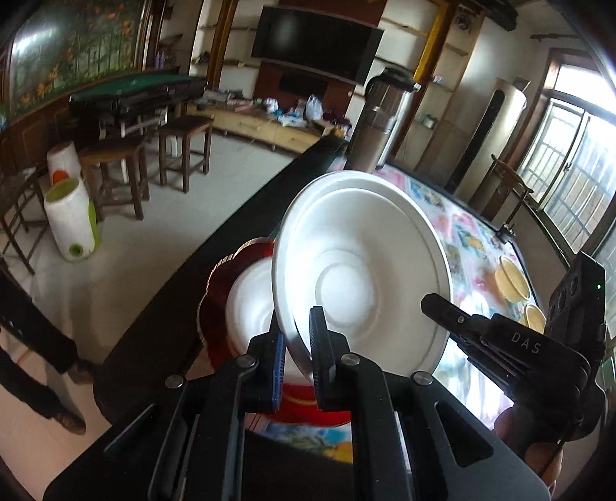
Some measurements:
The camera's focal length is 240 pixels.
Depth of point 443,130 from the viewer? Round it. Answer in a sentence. Point 443,130 lies at roughly 180 cm from the camera.
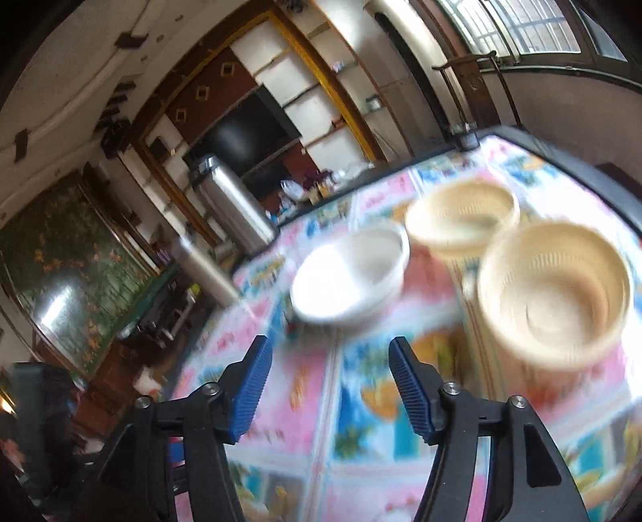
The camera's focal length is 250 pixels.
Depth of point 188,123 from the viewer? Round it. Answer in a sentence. Point 188,123 lies at roughly 199 cm from the camera.
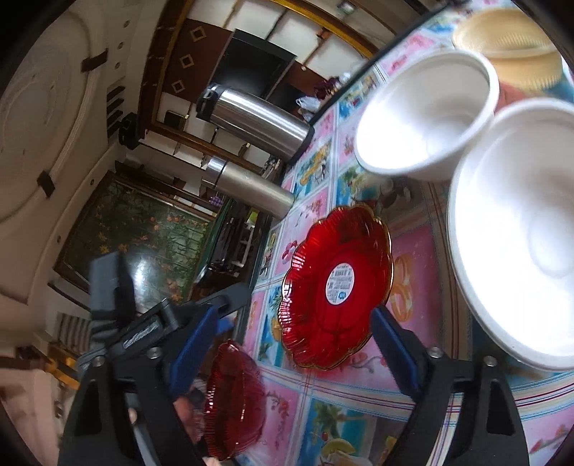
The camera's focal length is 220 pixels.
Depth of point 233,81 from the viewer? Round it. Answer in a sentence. Point 233,81 lies at roughly 176 cm from the camera.
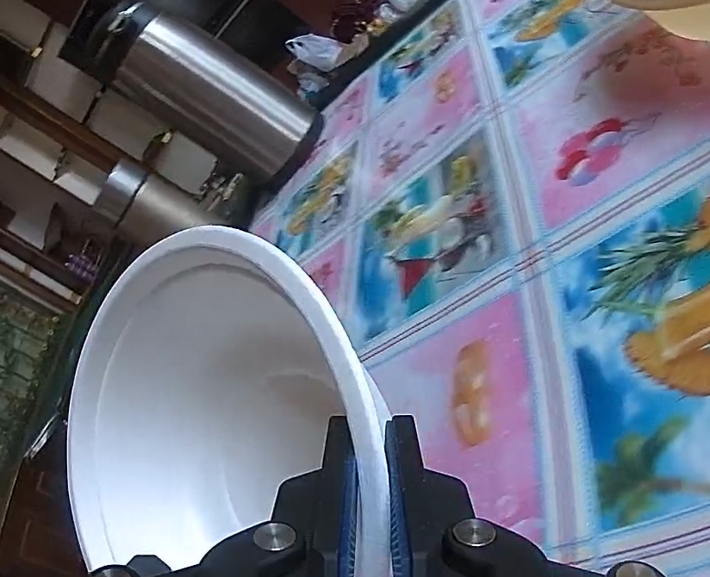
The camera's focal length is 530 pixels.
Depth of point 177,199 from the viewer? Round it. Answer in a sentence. Point 177,199 lies at roughly 47 cm from the camera.
